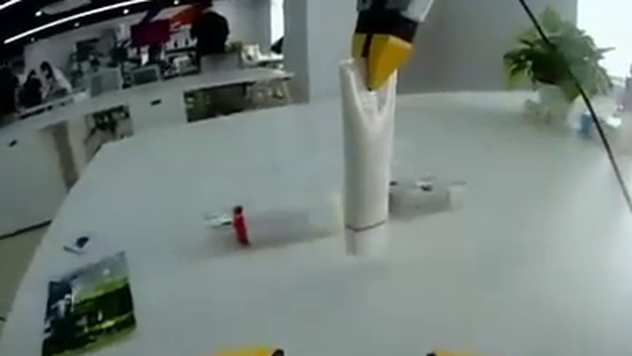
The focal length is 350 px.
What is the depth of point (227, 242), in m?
0.397
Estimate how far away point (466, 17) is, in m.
2.684
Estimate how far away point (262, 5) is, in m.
4.932
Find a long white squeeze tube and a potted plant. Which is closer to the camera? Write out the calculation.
Long white squeeze tube: pixel (368, 111), depth: about 28.3 cm
Potted plant: pixel (549, 67), depth: about 89.7 cm
Depths: 28.3 < 89.7
Closer: long white squeeze tube
